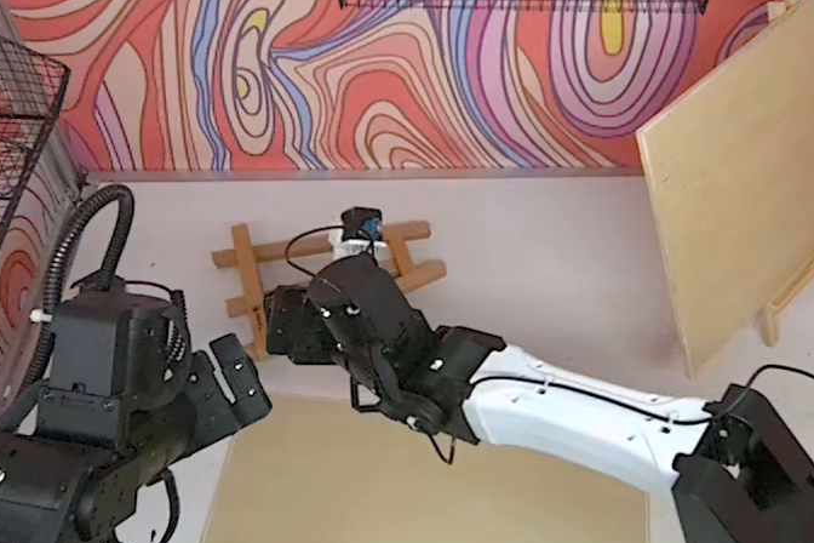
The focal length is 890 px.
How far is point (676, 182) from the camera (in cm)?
80.3
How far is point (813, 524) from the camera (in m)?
0.579
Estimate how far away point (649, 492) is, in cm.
58.0
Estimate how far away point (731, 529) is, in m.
0.526
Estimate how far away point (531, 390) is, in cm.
63.1
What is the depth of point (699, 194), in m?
0.848
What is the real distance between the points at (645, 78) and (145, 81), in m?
0.646
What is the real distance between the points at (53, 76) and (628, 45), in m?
0.668
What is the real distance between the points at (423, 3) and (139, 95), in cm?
39.5
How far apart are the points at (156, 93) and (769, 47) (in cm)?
75.8
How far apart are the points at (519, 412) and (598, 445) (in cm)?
6.5
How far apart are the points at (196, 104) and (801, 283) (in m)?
0.789
